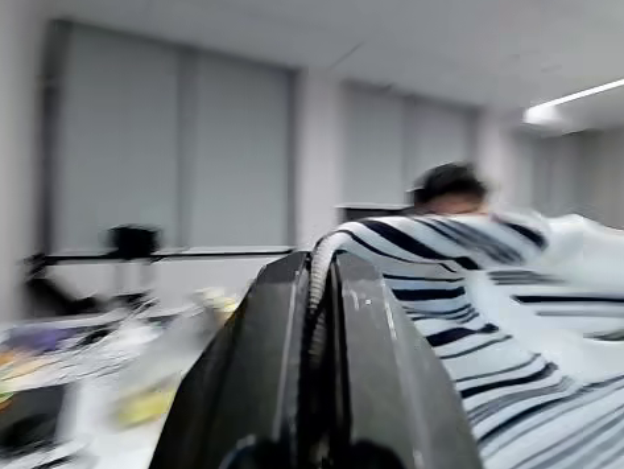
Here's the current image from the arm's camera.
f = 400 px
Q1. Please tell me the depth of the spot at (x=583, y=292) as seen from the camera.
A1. 13.6cm

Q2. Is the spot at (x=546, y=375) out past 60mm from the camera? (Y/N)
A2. Y

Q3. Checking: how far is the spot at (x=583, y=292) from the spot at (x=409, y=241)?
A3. 7.6cm

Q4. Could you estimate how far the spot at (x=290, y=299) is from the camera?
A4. 6.7cm

